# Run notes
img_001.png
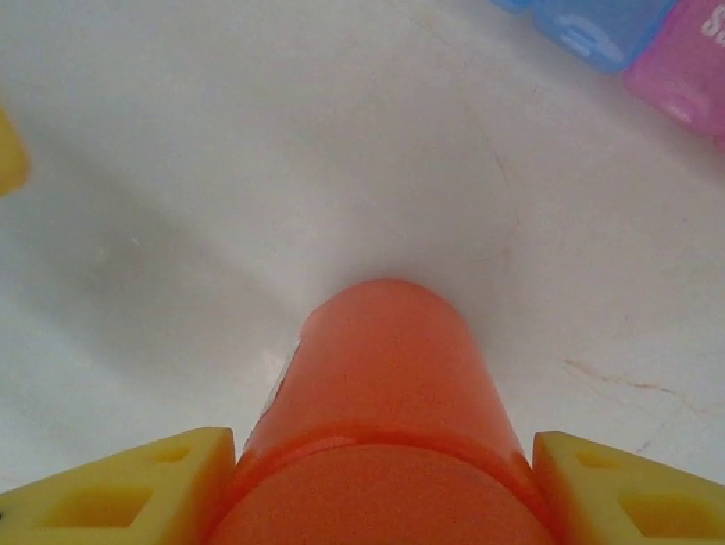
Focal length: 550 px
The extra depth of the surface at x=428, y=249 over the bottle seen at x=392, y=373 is 7.3 centimeters.
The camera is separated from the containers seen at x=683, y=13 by 12.1 centimeters.
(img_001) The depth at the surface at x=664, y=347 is 15.9 centimeters.
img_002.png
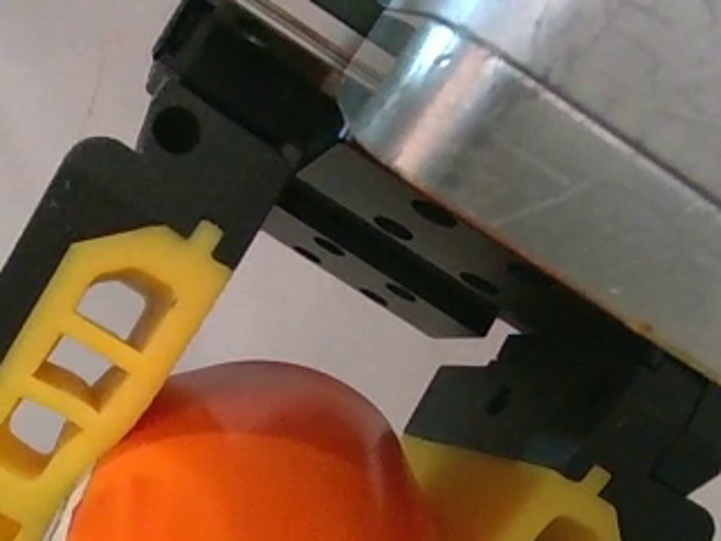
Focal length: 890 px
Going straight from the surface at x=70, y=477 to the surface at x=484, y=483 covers 6.4 centimeters.
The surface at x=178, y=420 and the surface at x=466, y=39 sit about 6.9 centimeters from each other.
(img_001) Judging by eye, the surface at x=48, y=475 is 19.9 centimeters from the camera.
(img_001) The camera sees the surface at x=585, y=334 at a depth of 16.2 centimeters.
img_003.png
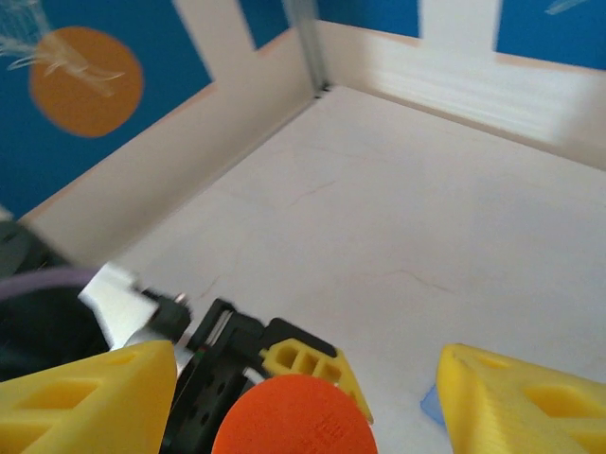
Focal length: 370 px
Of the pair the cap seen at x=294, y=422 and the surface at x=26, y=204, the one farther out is the surface at x=26, y=204.
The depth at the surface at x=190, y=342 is 19.9 centimeters.
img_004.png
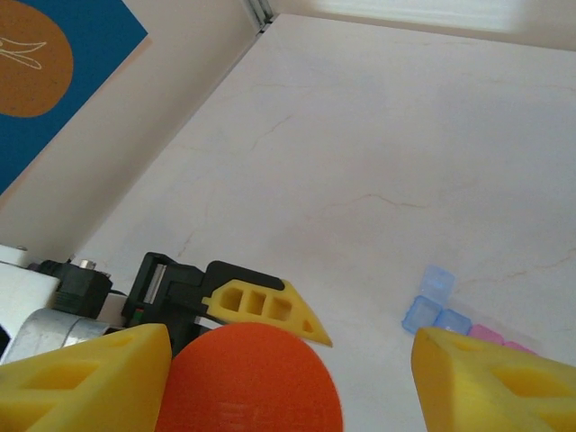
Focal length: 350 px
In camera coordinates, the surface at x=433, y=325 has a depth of 34.6 centimeters.
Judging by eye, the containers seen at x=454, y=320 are 33.9 centimeters from the camera.
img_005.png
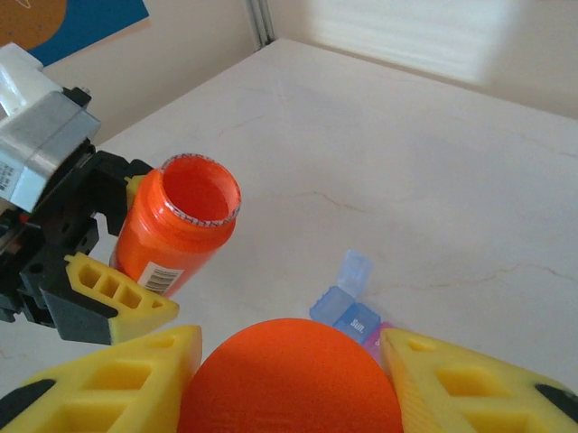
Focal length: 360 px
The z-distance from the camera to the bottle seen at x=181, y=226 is 16.0 centimeters.
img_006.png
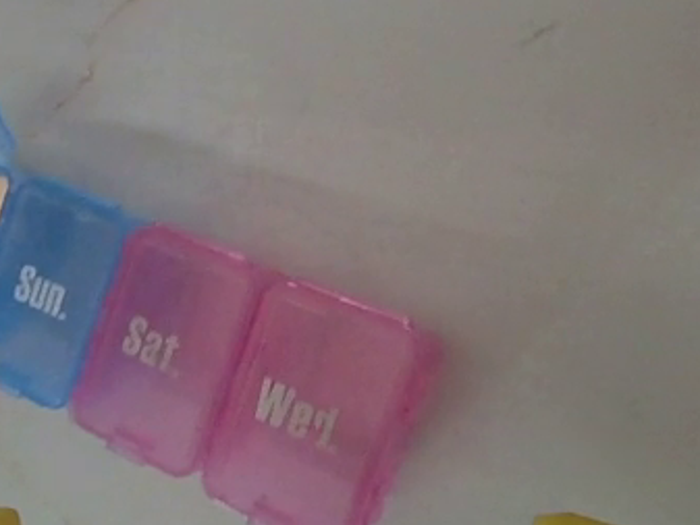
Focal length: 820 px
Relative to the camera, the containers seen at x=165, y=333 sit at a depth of 13.8 centimeters.
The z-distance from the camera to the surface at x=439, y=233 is 14.9 centimeters.
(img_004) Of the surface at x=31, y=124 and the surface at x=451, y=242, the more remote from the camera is the surface at x=31, y=124.
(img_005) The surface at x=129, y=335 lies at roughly 19.4 centimeters from the camera.
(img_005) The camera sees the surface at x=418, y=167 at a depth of 44.6 centimeters.
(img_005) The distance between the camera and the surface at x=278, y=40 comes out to 77.9 centimeters.
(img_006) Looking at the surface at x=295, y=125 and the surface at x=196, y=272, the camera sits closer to the surface at x=196, y=272.
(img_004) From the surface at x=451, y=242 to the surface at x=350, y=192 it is 14.1 centimeters.
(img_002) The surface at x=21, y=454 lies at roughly 11.8 centimeters from the camera.
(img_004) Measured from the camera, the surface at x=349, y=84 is 56.8 centimeters away.
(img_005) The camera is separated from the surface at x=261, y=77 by 68.2 centimeters.
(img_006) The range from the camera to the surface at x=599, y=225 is 14.2 centimeters.
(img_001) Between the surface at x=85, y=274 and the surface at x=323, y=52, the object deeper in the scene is the surface at x=85, y=274.
